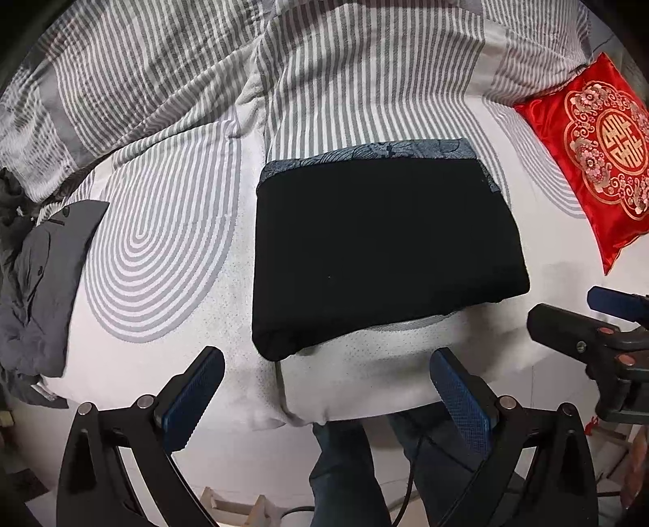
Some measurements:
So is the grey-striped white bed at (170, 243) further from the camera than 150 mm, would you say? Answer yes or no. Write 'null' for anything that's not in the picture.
yes
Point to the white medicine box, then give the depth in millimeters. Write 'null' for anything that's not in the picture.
null
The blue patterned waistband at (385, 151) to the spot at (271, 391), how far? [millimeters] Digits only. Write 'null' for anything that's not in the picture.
295
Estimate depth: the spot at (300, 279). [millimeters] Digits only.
206
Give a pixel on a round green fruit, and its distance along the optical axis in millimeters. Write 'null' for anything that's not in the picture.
null
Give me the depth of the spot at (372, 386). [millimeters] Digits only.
265
